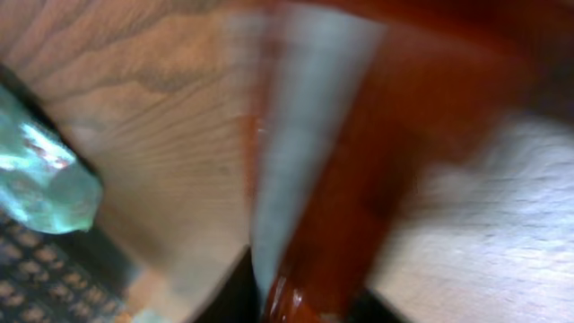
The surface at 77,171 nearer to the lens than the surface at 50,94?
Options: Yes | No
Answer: No
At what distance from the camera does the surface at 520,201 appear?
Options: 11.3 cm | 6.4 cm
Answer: 6.4 cm
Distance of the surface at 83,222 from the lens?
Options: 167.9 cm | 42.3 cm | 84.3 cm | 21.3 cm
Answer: 21.3 cm
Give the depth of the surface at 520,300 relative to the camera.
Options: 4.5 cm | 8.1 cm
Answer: 8.1 cm
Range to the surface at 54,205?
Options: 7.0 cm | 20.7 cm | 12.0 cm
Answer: 20.7 cm
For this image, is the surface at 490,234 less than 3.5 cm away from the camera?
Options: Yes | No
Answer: No
